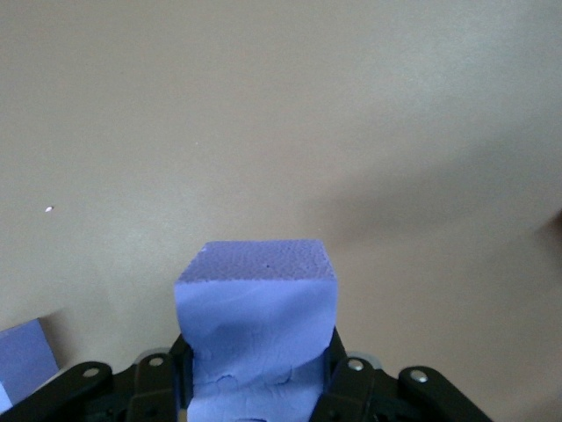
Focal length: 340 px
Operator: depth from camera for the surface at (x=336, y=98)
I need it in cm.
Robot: 31.3 cm.
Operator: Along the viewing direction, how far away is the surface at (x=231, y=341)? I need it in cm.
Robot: 12.7 cm.
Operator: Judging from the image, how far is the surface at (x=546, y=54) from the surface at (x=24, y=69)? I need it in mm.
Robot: 485 mm.
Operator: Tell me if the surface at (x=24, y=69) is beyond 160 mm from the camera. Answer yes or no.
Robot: Yes.
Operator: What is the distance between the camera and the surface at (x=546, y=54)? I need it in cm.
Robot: 29.7 cm.
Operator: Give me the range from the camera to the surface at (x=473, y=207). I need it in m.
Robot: 0.316 m.
